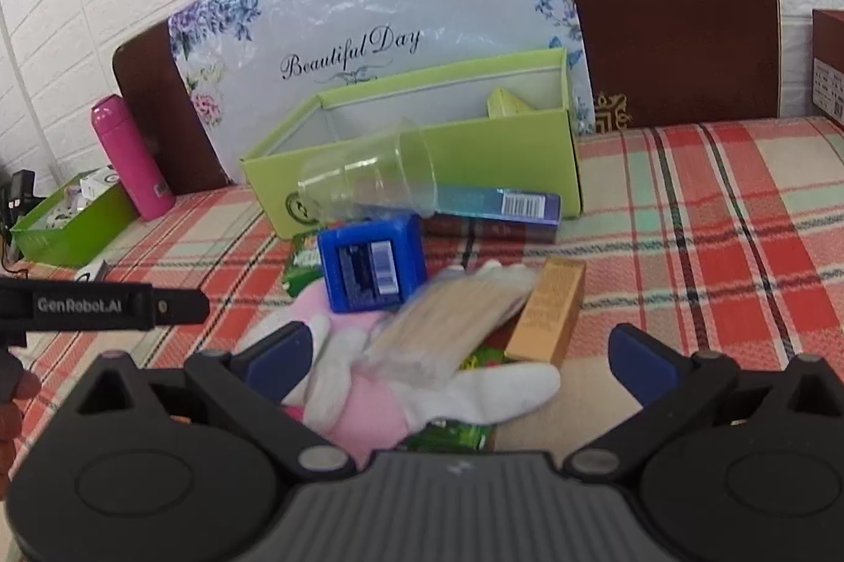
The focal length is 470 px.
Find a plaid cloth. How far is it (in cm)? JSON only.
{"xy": [763, 243], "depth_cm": 26.6}
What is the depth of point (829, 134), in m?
0.330
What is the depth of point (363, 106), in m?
0.489
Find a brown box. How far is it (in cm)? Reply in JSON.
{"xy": [542, 336], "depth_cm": 22.2}
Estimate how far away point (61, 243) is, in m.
0.482
